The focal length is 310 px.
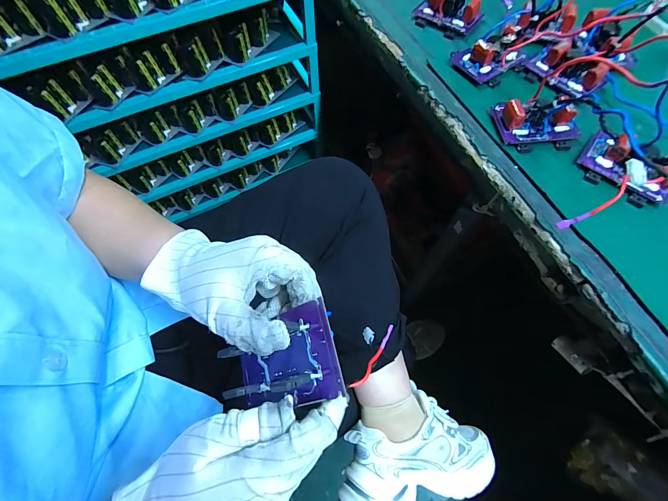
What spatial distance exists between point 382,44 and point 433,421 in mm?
579

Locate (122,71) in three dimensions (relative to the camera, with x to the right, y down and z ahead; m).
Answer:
(-0.406, -0.343, 0.598)

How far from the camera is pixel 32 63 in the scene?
50.1 centimetres

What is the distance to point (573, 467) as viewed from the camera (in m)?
0.855

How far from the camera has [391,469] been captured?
1.346 feet

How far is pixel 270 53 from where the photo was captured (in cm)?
66.2

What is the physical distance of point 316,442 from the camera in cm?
18.5

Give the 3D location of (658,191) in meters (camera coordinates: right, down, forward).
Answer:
(0.365, -0.066, 0.353)

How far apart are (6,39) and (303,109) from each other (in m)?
0.576

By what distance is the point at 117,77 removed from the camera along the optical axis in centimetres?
60.1

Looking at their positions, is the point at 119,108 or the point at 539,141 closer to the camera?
the point at 539,141

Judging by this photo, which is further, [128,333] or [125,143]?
[125,143]

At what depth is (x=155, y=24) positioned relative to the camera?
52.1 cm

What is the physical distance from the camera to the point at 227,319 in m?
0.199

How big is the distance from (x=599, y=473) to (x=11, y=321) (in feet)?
3.923

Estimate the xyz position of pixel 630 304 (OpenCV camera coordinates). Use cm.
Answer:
(29.1, 5.3, 30.8)

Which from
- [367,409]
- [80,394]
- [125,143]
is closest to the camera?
[80,394]

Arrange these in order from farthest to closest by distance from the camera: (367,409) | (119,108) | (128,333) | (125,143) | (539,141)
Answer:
1. (125,143)
2. (119,108)
3. (367,409)
4. (539,141)
5. (128,333)

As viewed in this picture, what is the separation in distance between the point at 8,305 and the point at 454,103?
49.0 cm

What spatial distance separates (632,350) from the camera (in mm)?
301

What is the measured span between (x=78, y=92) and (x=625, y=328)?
0.895 m

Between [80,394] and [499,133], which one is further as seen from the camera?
[499,133]

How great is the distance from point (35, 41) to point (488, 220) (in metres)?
0.938
